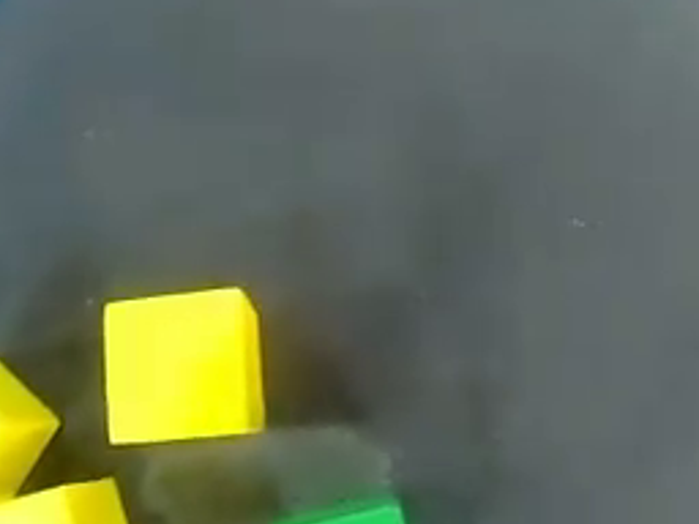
* **3D distance between pixel [167, 110] and pixel [9, 156]:** 0.054 m
* **pixel [659, 31] depth estimate:** 0.168 m
* **relative depth pixel [9, 156] wrt pixel [615, 364]:** 0.022 m
* **est. distance pixel [615, 364] to pixel [170, 331]:** 0.107 m
* **estimated depth of pixel [167, 110]:** 0.159 m
* **straight-line distance pixel [471, 274] to pixel [135, 214]:** 0.090 m
* **pixel [170, 331] distance to camera:** 0.112 m
* **measured depth of pixel [471, 274]:** 0.143 m
